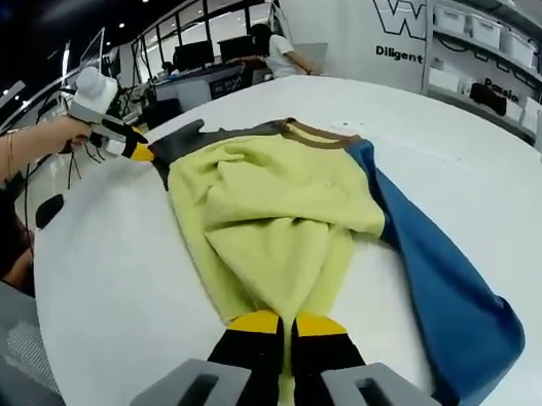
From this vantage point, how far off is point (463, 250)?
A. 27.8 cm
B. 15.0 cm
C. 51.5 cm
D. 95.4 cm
B
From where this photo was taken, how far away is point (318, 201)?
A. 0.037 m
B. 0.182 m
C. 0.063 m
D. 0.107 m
B
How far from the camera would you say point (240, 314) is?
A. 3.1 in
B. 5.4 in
B
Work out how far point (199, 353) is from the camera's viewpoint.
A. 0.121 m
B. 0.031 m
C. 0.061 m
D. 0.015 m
A
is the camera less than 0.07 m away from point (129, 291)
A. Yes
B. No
B
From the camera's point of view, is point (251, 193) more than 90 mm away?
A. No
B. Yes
B
